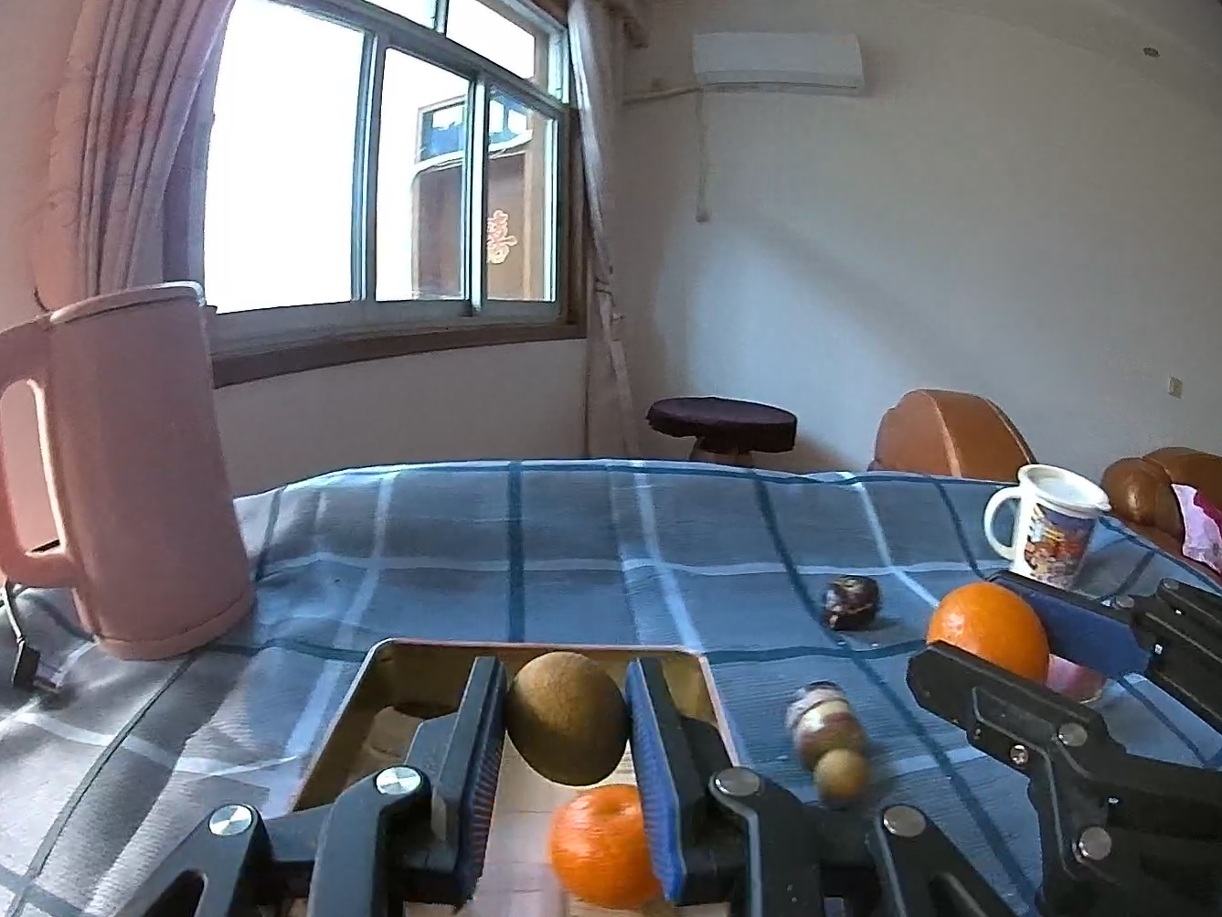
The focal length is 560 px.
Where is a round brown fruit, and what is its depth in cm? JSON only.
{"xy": [567, 718], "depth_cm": 10.5}
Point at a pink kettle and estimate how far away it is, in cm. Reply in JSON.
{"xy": [151, 560], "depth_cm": 28.0}
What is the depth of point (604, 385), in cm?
250.2
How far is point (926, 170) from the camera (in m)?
1.699
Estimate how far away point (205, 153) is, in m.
0.784
